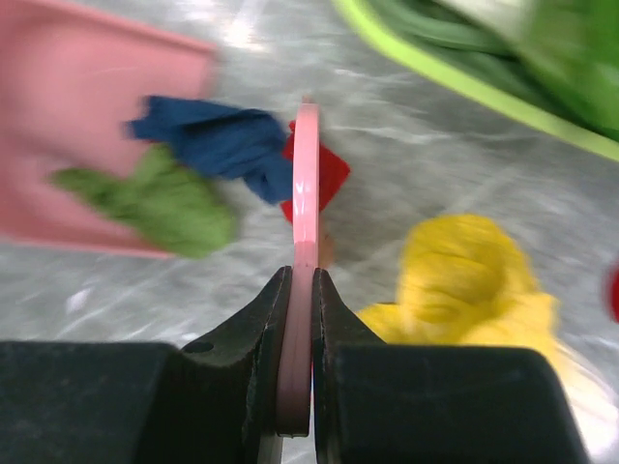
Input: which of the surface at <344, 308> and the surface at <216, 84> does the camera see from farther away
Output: the surface at <216, 84>
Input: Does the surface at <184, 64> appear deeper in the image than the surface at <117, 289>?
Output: no
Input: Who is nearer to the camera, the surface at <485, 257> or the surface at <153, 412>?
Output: the surface at <153, 412>
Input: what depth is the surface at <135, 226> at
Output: approximately 25.6 cm
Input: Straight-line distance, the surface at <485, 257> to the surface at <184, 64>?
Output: approximately 23.3 cm
